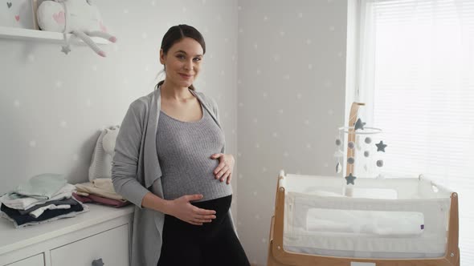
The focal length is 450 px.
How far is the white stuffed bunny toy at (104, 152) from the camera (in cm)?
189.6
